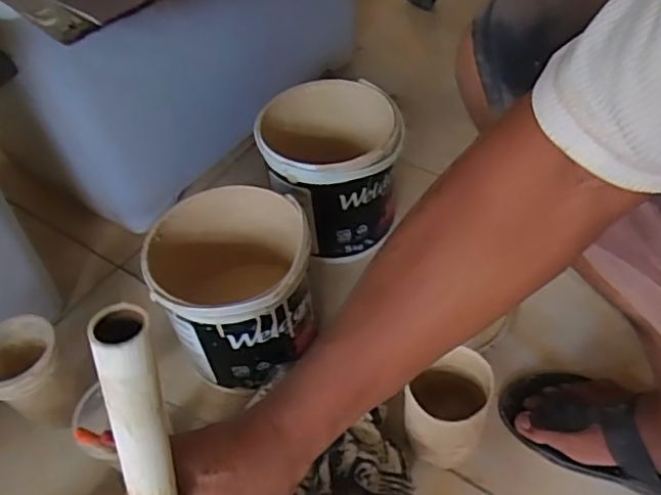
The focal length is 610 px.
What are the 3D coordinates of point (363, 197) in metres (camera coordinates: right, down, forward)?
(0.042, -0.063, 0.781)

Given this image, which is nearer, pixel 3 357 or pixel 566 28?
pixel 566 28

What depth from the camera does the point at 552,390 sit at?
0.70 m

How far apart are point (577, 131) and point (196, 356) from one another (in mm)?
518

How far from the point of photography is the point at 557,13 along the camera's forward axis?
42.7cm

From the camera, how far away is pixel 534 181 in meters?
0.33

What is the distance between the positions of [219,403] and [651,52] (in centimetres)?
61.4

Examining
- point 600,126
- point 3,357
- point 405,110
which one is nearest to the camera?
point 600,126

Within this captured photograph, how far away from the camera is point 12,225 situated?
706 millimetres

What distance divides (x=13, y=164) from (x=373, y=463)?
0.80 metres

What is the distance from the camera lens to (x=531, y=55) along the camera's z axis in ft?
1.43

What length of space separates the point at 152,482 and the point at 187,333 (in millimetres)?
404

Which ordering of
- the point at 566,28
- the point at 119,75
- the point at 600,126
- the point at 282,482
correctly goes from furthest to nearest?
the point at 119,75
the point at 566,28
the point at 282,482
the point at 600,126

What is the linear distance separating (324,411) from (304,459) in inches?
1.18

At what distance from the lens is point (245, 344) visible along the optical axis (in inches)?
26.15

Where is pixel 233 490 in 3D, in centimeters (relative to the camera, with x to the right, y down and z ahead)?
(-5.3, 13.2, 33.4)

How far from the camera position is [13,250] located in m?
0.71

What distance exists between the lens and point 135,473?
0.882 feet

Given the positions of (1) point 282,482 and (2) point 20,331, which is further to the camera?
(2) point 20,331

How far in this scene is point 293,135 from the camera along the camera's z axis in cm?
86.6

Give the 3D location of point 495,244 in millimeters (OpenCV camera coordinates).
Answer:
(92, -1, 343)

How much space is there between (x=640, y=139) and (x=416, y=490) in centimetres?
47.1

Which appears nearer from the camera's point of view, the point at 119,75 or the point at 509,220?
the point at 509,220
